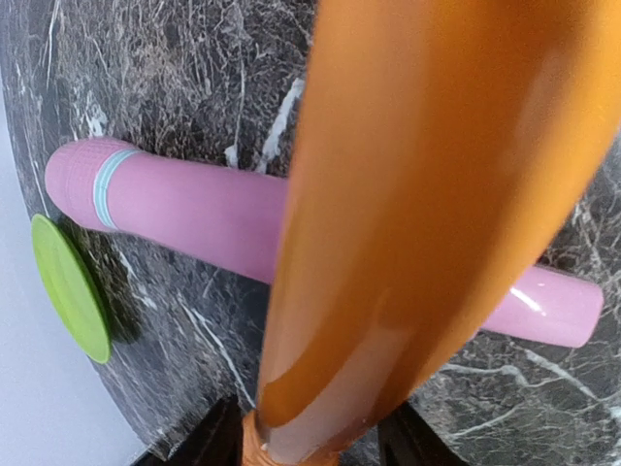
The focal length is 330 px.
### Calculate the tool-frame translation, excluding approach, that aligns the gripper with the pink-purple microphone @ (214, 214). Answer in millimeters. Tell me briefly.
28 mm left and 54 mm up.

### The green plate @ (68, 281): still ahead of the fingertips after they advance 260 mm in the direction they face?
Nope

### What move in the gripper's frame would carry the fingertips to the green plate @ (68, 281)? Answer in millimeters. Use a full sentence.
The gripper should go 224 mm left, 59 mm down and 156 mm forward.

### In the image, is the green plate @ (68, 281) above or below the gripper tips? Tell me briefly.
In the image, the green plate @ (68, 281) is above the gripper tips.

